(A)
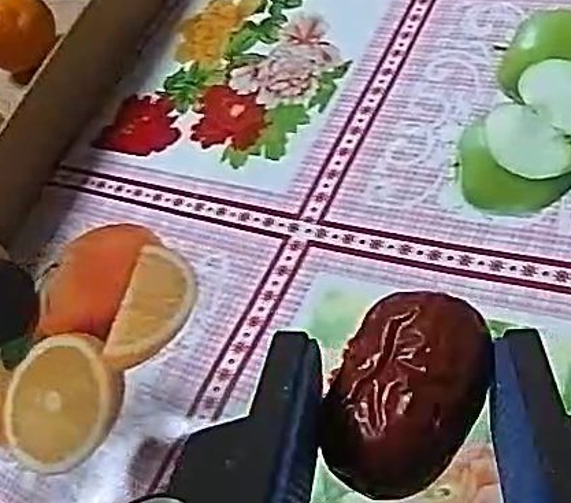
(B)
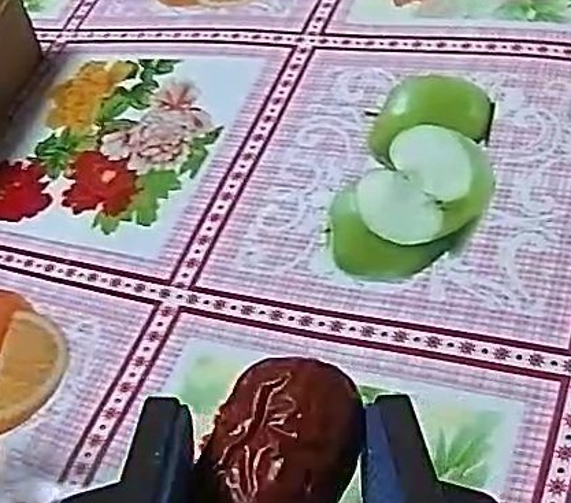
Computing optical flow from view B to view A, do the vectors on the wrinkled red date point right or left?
Right
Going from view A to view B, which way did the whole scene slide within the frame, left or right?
Left
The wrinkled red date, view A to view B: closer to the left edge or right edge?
Left edge
